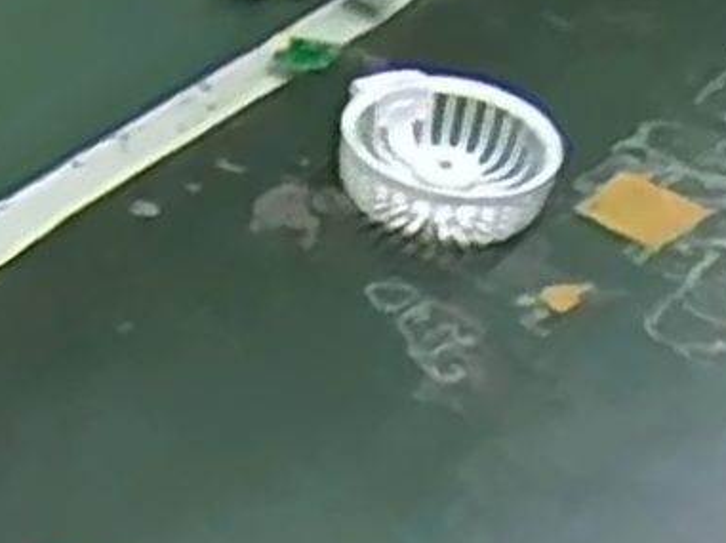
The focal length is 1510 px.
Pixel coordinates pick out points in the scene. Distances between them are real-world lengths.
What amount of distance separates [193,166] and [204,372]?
13.4cm

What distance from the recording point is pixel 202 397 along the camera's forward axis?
535mm

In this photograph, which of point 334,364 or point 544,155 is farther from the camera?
point 544,155

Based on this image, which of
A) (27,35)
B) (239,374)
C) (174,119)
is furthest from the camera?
(27,35)

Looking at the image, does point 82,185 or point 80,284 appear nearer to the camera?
point 80,284

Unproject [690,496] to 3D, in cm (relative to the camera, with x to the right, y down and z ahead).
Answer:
(11.4, 7.8, 53.3)

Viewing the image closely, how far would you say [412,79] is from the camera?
2.212ft

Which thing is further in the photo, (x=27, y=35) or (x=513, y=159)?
(x=27, y=35)

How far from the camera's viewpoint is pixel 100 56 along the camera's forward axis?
1398 millimetres

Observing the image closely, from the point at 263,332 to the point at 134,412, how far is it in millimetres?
67

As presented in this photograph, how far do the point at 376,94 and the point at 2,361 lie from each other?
21.7cm

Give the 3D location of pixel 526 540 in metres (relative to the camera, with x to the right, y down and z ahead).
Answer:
(0.055, 0.090, 0.507)

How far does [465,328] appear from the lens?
587 mm

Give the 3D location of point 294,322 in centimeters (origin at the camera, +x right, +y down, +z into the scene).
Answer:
(-2.6, 2.0, 57.8)

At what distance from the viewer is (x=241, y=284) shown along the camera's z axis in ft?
1.939

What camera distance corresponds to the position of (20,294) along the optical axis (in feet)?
1.850

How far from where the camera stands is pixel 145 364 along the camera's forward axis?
545mm

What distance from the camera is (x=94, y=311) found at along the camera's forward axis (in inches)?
22.22

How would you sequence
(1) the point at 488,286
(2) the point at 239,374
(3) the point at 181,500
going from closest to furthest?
(3) the point at 181,500
(2) the point at 239,374
(1) the point at 488,286

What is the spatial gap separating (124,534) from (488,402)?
0.151 metres

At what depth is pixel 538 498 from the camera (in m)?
0.519

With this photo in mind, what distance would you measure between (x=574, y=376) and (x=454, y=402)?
4.9 centimetres

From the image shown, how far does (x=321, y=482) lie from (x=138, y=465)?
6.2 centimetres
